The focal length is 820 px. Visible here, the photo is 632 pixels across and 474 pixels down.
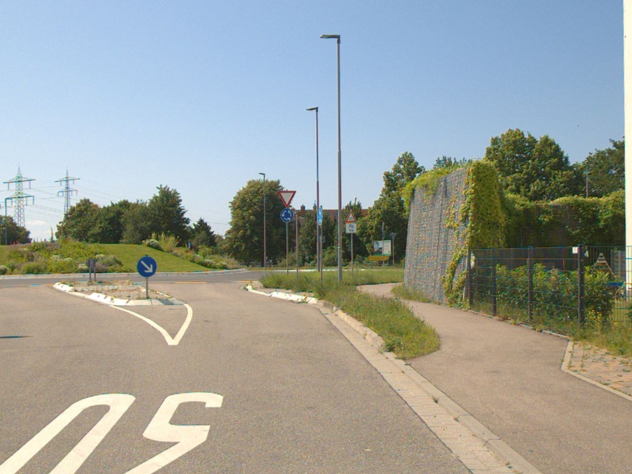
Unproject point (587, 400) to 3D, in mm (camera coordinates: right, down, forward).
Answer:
(2842, 1632, 8572)

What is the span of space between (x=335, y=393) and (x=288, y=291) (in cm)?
1993

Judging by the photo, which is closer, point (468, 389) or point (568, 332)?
point (468, 389)

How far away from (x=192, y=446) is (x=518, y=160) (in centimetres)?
7132

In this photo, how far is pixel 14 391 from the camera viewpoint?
31.3 ft

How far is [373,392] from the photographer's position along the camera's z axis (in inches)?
360

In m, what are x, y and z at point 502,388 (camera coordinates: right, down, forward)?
(2.10, 1.63, 9.21)

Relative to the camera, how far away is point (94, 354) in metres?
12.6

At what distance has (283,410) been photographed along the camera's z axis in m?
8.13

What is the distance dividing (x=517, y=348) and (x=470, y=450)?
6302mm

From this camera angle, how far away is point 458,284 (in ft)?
73.4

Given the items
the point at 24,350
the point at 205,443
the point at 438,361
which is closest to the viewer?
the point at 205,443

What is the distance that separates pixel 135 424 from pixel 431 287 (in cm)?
1908

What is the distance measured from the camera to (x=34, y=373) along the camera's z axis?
35.8 ft

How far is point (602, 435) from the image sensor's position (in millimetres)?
6946

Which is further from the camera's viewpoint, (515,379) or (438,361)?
(438,361)

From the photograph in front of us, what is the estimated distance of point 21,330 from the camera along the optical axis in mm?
17102

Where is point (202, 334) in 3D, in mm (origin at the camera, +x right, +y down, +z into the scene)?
(-2100, 1715, 15156)

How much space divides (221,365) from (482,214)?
41.0 feet

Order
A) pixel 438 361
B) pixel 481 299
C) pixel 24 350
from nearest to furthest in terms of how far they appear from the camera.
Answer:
pixel 438 361 < pixel 24 350 < pixel 481 299

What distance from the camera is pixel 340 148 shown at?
26.7 m

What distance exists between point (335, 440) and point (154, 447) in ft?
4.89
